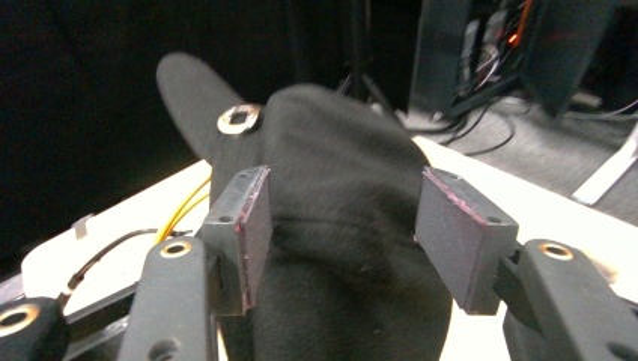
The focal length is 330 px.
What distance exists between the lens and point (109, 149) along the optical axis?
46.75 inches

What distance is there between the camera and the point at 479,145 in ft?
5.250

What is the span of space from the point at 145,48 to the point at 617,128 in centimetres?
207.8

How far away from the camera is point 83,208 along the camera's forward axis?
1.241 metres

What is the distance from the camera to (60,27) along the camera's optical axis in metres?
0.939

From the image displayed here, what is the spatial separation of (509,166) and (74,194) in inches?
70.18

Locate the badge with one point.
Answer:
[240, 118]

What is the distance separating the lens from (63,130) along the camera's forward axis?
3.505 ft

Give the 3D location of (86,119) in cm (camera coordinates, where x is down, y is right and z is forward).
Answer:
(-20.4, -77.9, 109.1)

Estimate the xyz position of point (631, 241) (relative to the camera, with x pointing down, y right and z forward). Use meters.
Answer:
(0.071, 0.361, 0.375)

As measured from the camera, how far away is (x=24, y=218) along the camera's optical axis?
113.5 centimetres

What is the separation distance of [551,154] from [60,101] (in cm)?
194.0

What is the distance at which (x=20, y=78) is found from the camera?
94.1 cm

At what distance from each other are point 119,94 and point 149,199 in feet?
2.515

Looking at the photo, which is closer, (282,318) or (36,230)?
(282,318)

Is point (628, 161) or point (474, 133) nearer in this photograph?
point (628, 161)

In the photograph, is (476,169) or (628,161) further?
(628,161)

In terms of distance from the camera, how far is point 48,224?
1.191m
